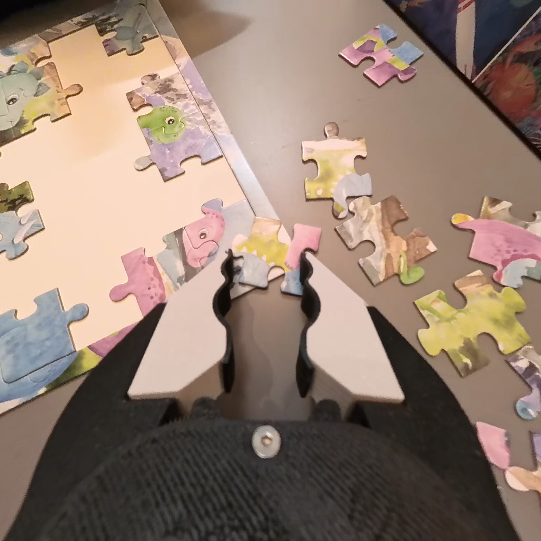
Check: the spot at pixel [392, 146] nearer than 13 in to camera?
yes

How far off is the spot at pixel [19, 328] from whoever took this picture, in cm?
15.5 cm or so.

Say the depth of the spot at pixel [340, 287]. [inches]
The camera is 4.0 in from the spot at pixel [340, 287].

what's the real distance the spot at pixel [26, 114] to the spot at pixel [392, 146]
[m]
I'd say 0.291 m.

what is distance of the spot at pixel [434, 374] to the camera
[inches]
2.7 in, roughly.

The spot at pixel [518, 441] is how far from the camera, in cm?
About 12.6 cm from the camera.

